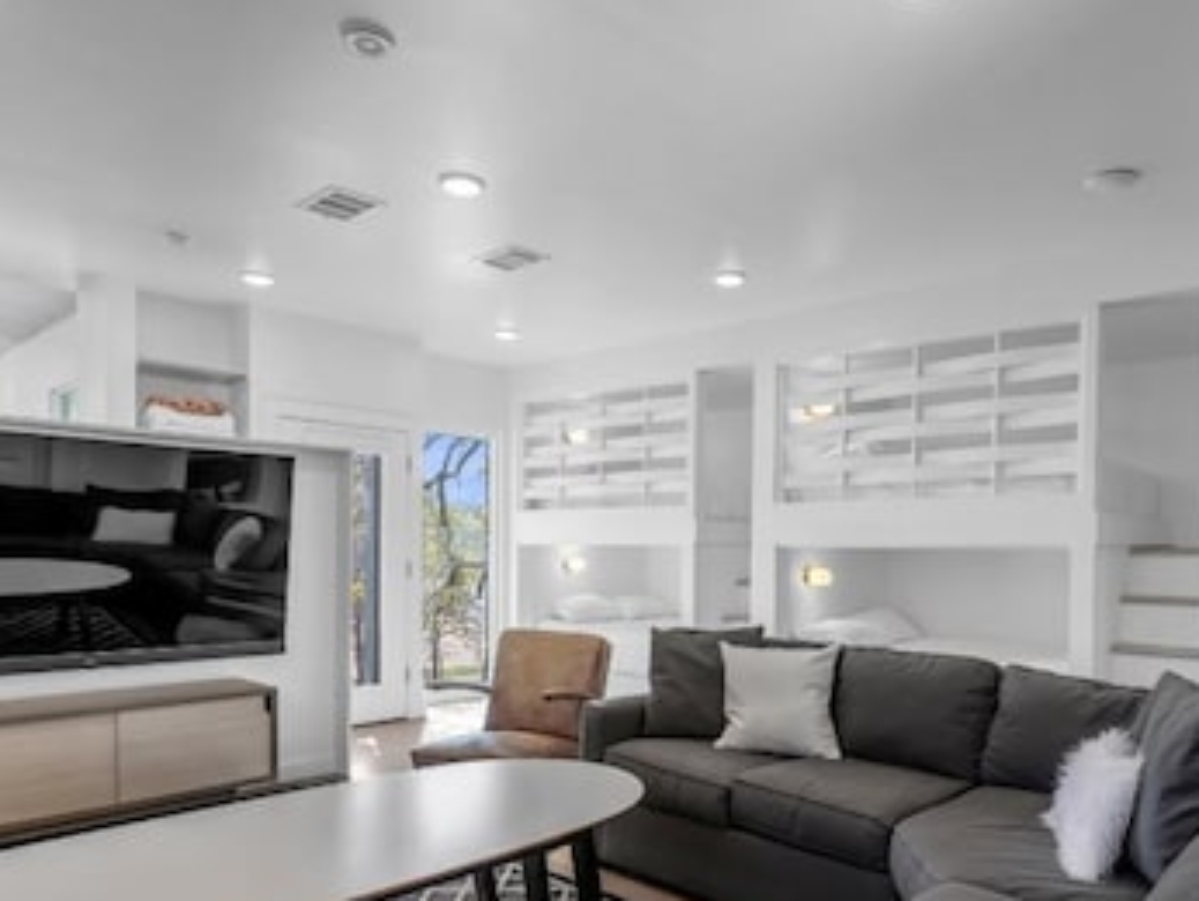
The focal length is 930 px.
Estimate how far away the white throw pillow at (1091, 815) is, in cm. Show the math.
Endpoints: (1110, 728), (1072, 881)
Real size ≈ 38.1 cm
Size in pixels = √((1110 - 1072)² + (881 - 728)²) = 158 px
Distance from the camera = focal length × real size / size in pixels = 930 × 38.1 / 158 = 224.3 cm
